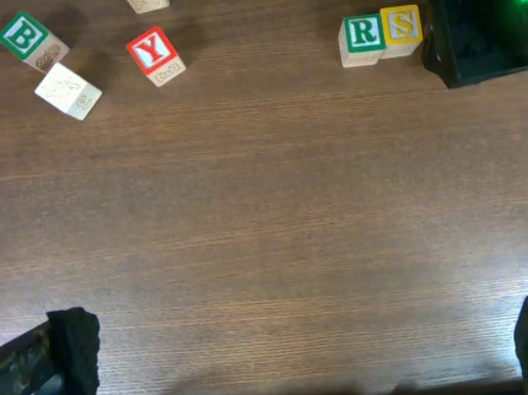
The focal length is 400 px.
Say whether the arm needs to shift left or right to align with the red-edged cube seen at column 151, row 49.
left
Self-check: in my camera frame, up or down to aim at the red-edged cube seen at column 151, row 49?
up
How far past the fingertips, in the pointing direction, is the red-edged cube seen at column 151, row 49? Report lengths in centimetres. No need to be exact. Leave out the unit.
25
